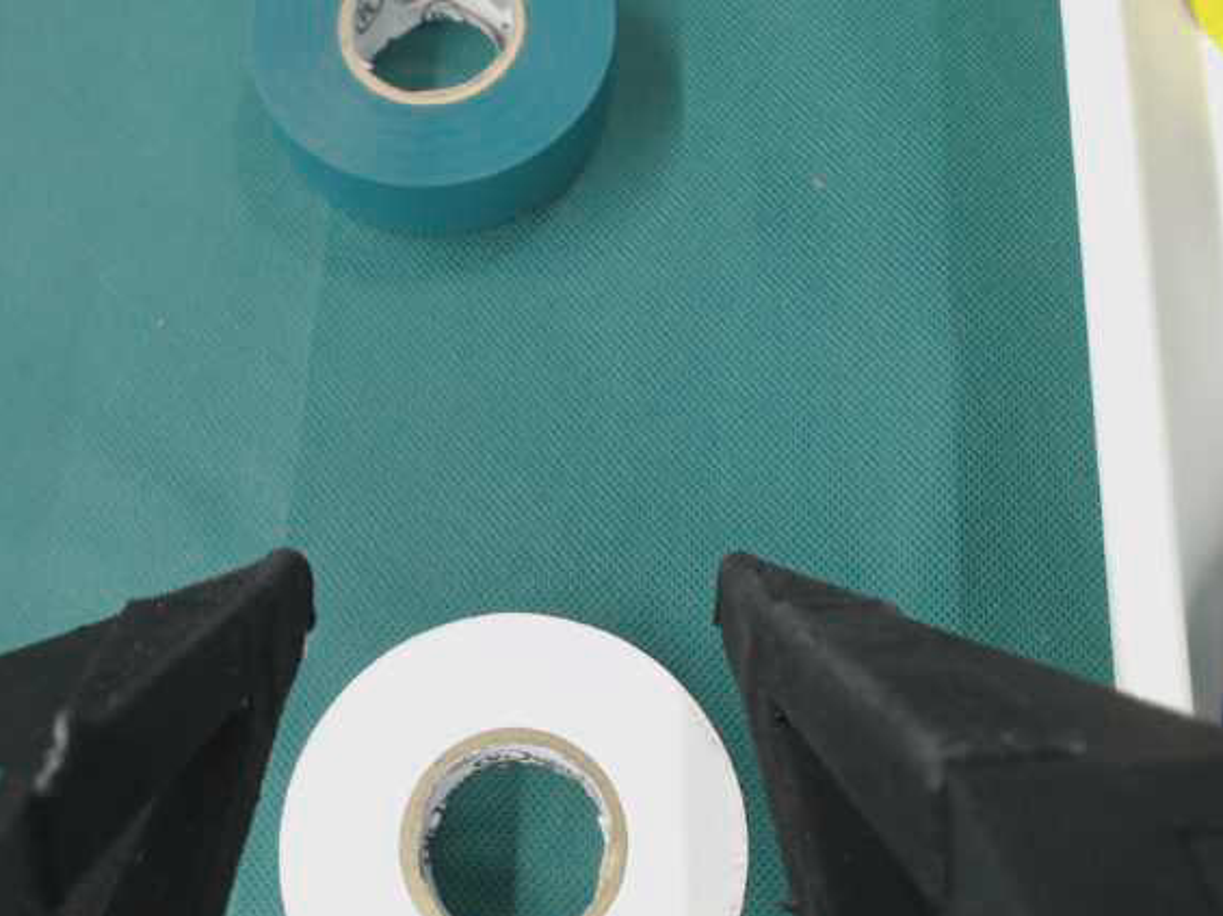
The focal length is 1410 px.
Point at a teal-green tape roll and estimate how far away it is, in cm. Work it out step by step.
Location: (475, 152)
Endpoints: (273, 116), (602, 116)
Size in pixels = 602 − 273 = 329 px
Real size ≈ 6.3 cm
Depth = focal length × real size / size in pixels = 1410 × 6.3 / 329 = 27.0 cm
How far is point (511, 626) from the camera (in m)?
0.235
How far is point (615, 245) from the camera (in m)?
0.278
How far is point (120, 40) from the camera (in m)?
0.298
